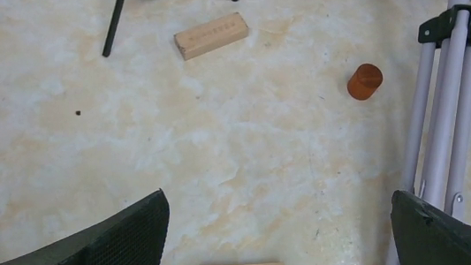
hey, in this photo is the small brown cylinder on the left or right side of the tan wooden block at pixel column 212, row 35? Return JSON.
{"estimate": "right"}
Does pushing the gripper 14 cm ahead make its fingertips undershoot the tan wooden block at pixel column 212, row 35? Return JSON.
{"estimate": true}
Direction in the image for moving the small brown cylinder to the tan wooden block at pixel column 212, row 35? Answer up or down. Return JSON.
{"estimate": "up"}
